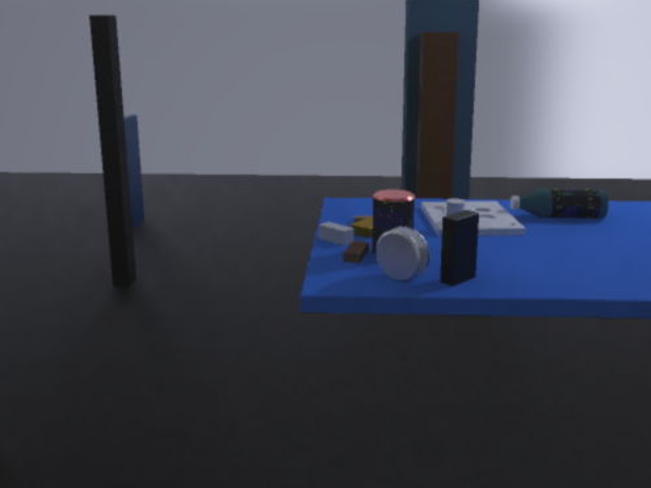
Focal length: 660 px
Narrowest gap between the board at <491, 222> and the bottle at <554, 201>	0.011 m
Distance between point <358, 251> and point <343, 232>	0.086 m
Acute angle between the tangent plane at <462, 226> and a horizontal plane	89°
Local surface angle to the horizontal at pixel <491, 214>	5°
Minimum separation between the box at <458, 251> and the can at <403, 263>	0.018 m
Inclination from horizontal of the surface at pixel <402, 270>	90°
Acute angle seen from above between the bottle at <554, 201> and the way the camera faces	86°
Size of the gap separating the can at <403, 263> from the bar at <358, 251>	0.057 m
